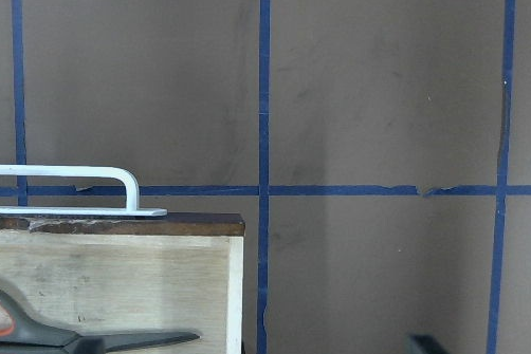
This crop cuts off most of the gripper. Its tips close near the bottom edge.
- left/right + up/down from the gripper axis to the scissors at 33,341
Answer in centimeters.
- Left 15.4 cm; down 9.8 cm.
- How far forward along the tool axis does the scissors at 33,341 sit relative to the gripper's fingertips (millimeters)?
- 213 mm.
